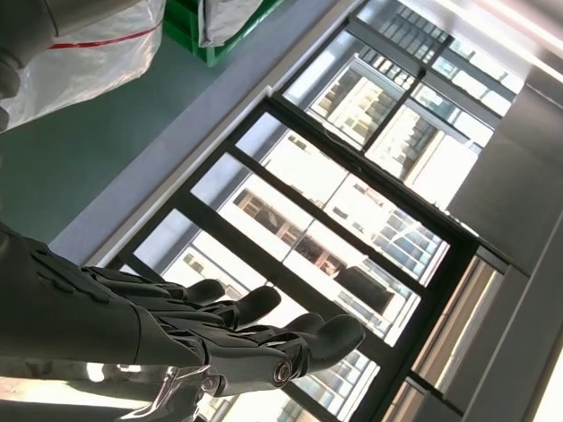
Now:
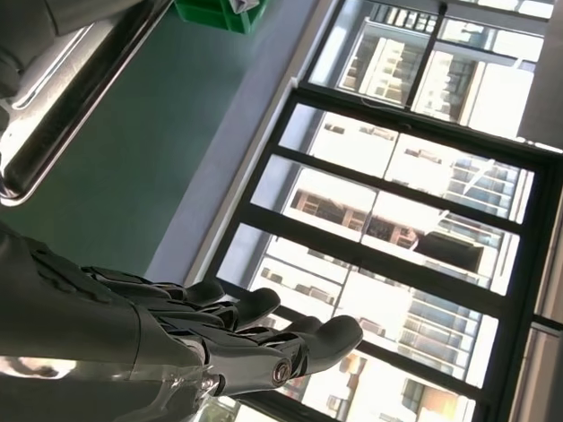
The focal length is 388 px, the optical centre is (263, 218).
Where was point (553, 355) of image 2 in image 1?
[415, 409]
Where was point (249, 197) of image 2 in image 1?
[191, 186]
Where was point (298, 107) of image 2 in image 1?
[265, 115]
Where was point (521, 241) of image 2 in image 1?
[421, 303]
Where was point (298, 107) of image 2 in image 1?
[266, 115]
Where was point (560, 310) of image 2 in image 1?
[434, 372]
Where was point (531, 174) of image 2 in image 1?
[447, 245]
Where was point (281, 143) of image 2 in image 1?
[237, 145]
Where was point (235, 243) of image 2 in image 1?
[163, 225]
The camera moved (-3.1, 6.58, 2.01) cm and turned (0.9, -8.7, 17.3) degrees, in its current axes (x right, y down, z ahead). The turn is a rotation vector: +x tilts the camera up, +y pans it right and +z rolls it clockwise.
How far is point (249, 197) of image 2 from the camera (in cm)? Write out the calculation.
Match in image 1: (191, 186)
Lens distortion: small
Without the rotation = (191, 186) rotated by (-0.9, 8.7, -17.3) degrees = (245, 206)
Disparity in y = 206 - 197 = 9 px, too small to triangulate
Estimated depth: about 288.4 cm
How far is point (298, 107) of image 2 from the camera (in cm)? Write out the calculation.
Match in image 1: (265, 115)
Lens distortion: small
Without the rotation = (265, 115) rotated by (-0.9, 8.7, -17.3) degrees = (293, 116)
Disparity in y = 116 - 107 = 9 px, too small to triangulate
Estimated depth: about 320.3 cm
